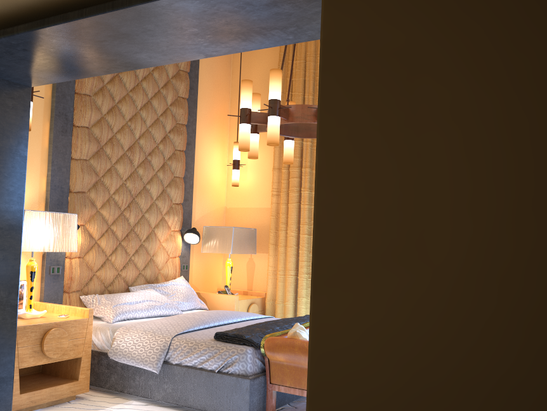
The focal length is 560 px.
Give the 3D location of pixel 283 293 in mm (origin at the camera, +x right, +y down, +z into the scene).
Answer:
(111, 985, 6301)

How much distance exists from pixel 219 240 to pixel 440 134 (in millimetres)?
5377

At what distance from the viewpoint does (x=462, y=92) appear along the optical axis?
0.90 metres

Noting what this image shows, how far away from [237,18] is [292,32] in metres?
0.24

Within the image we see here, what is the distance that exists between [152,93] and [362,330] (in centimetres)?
524

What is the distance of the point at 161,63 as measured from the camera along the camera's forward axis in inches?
109

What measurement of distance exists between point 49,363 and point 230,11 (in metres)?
3.04

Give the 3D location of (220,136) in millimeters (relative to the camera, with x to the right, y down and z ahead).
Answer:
(-653, -852, 6973)

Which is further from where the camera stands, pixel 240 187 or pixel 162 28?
pixel 240 187

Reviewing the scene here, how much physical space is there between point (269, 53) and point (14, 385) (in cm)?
468

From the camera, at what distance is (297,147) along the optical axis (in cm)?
634

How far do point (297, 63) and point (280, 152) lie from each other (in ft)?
3.36

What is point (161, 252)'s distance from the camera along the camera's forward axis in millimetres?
5919

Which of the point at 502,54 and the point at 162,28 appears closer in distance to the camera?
the point at 502,54

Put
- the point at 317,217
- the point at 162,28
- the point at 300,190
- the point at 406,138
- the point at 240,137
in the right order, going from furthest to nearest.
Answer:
the point at 300,190 → the point at 240,137 → the point at 162,28 → the point at 317,217 → the point at 406,138

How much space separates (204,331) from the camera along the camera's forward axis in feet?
14.5

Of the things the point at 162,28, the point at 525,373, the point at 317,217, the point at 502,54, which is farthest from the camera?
the point at 162,28

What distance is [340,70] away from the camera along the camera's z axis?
1018 millimetres

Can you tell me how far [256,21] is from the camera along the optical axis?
7.16 ft

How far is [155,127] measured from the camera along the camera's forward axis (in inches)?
230

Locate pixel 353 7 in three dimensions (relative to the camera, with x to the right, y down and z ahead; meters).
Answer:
(0.14, -0.35, 1.01)

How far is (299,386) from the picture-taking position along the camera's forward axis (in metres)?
3.78

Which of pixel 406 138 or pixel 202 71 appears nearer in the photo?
pixel 406 138
